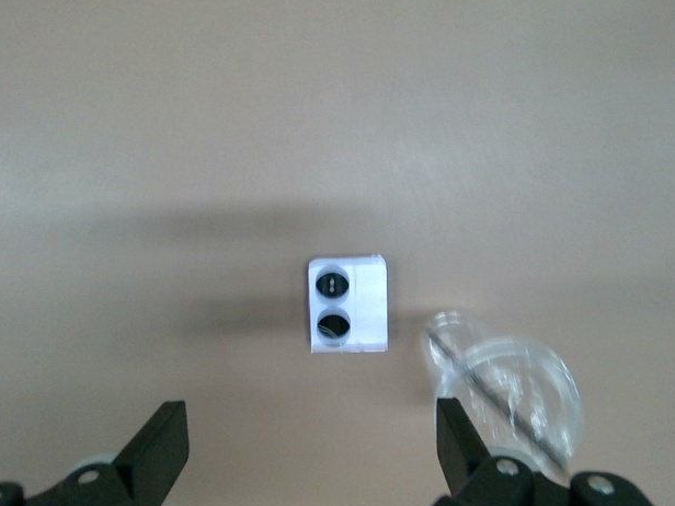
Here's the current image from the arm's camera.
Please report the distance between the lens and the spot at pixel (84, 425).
43.1cm

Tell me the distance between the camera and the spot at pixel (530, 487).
9.8cm

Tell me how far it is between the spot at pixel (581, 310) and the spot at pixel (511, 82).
22.9cm

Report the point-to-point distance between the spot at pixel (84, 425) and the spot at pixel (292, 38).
43.2cm

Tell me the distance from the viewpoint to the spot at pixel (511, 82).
38.5cm

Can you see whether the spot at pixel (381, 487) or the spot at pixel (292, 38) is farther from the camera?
the spot at pixel (381, 487)

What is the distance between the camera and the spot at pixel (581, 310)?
41.3cm

